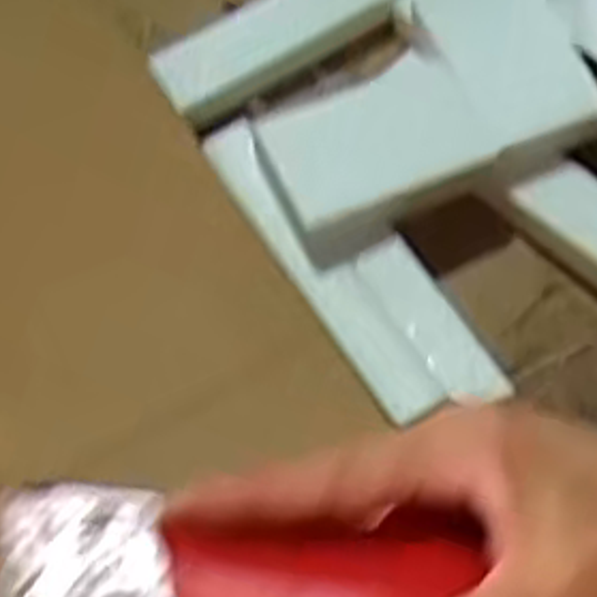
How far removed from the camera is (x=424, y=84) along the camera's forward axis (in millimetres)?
678

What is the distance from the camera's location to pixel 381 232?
2.139 ft

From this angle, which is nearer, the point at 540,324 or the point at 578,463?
the point at 578,463

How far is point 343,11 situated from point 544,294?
20.2 cm

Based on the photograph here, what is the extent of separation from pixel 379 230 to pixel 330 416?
10.3 cm

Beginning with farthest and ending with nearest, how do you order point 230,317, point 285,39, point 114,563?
1. point 285,39
2. point 230,317
3. point 114,563

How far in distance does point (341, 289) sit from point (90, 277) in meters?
0.135

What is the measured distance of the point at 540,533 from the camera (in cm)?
31.4

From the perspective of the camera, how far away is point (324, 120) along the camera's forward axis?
26.20 inches

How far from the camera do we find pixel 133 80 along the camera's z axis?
70.9 centimetres

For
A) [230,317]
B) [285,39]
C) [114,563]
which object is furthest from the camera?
[285,39]

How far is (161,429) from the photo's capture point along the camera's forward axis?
632 millimetres

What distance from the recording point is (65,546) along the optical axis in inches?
12.23

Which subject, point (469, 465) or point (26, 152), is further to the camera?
point (26, 152)

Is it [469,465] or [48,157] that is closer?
[469,465]

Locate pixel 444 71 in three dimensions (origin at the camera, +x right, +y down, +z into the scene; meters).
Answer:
(0.080, -0.125, 0.683)

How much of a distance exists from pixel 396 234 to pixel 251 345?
96mm

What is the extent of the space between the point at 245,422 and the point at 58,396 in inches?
3.85

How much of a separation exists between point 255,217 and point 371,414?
12.7 cm

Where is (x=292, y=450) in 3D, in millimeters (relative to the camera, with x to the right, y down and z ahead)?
(-3, 75, 614)

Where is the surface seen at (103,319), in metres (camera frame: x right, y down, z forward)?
(-0.101, 0.011, 0.665)

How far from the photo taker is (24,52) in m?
0.721

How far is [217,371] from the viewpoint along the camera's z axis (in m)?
0.644
